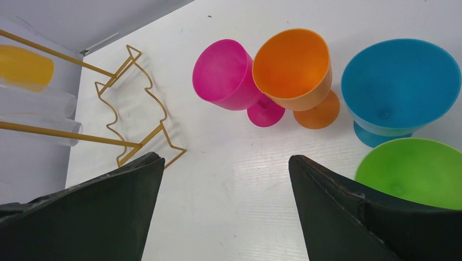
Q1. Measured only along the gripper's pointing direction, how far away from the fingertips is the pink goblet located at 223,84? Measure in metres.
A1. 0.195 m

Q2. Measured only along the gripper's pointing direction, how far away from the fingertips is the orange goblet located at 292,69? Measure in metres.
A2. 0.178 m

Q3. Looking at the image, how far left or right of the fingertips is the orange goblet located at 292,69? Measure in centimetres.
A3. Right: 8.6 cm

